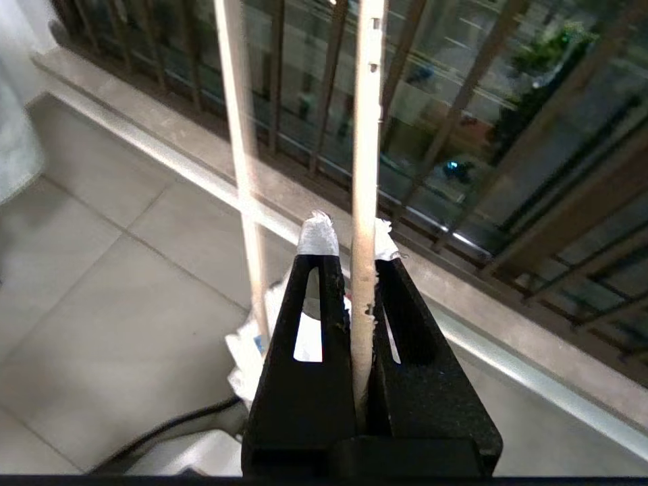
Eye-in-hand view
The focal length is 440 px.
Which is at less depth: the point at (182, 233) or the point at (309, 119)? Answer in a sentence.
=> In this photo, of the point at (182, 233) and the point at (309, 119), the one closer to the camera is the point at (309, 119).
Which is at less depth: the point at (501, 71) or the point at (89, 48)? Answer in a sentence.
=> In this photo, of the point at (501, 71) and the point at (89, 48), the one closer to the camera is the point at (501, 71).
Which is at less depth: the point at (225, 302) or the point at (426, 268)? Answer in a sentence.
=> In this photo, of the point at (225, 302) and the point at (426, 268), the one closer to the camera is the point at (426, 268).
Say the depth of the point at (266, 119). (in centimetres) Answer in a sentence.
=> From where the picture was taken, the point at (266, 119) is about 110.6 centimetres away.
